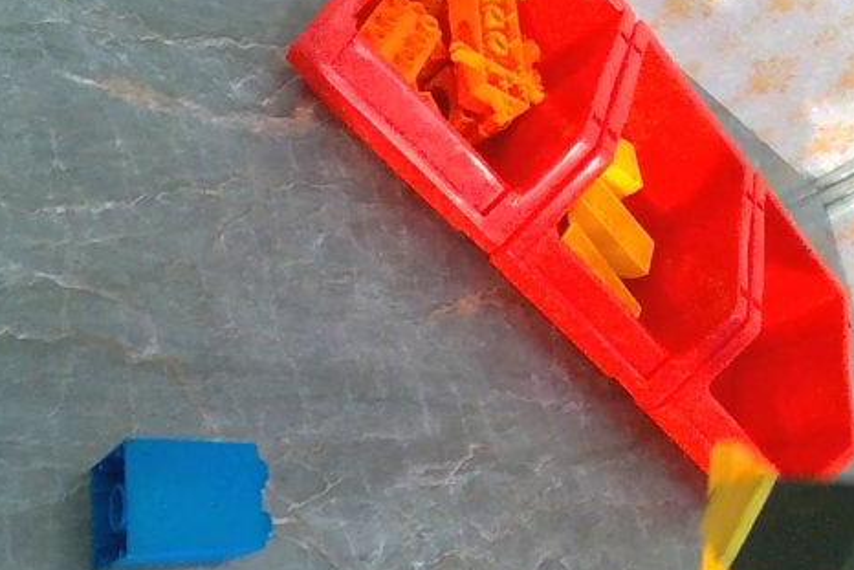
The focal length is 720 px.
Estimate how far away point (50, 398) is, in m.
0.211
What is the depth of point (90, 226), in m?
0.236
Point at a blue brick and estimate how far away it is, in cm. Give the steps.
Pixel: (176, 503)
Edges: (93, 507), (261, 501)
Apparent span = √((261 - 93)² + (507 - 501)²) = 168 px
True span ≈ 4.8 cm
Depth = focal length · true span / apparent span = 720 · 4.8 / 168 = 20.6 cm
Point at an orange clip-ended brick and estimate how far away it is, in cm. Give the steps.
Pixel: (400, 28)
Edges: (378, 8), (432, 58)
Apparent span = √((432 - 378)² + (58 - 8)²) = 74 px
True span ≈ 3.2 cm
Depth = focal length · true span / apparent span = 720 · 3.2 / 74 = 31.1 cm
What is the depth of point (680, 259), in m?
0.429
